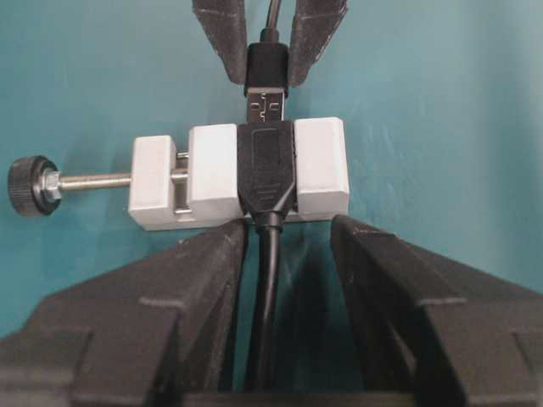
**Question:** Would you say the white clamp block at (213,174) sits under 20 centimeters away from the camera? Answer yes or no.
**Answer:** yes

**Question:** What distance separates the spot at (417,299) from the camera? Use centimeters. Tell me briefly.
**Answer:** The spot at (417,299) is at a depth of 8.2 centimeters.

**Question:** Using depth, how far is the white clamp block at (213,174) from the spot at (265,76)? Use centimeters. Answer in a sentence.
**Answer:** A straight line from the white clamp block at (213,174) to the spot at (265,76) would be 3.3 centimeters long.

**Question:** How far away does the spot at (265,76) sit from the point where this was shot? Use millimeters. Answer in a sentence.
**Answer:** The spot at (265,76) lies at roughly 151 millimeters from the camera.

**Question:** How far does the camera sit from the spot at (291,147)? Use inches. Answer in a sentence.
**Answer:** Along the camera's viewing axis, the spot at (291,147) is 5.6 inches out.

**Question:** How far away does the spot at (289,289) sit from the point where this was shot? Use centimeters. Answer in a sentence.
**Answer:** The spot at (289,289) lies at roughly 15.2 centimeters from the camera.

